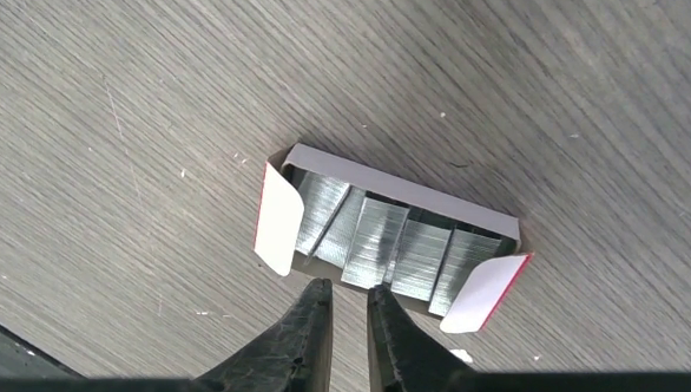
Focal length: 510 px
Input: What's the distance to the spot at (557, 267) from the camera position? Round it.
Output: 0.15 m
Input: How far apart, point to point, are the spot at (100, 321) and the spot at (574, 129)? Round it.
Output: 0.22 m
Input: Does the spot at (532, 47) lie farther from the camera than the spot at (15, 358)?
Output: nope
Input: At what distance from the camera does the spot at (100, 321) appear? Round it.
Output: 0.24 m
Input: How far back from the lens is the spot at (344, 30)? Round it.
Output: 0.13 m
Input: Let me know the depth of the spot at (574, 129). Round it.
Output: 0.12 m
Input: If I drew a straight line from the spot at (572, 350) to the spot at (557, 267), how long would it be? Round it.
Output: 0.04 m
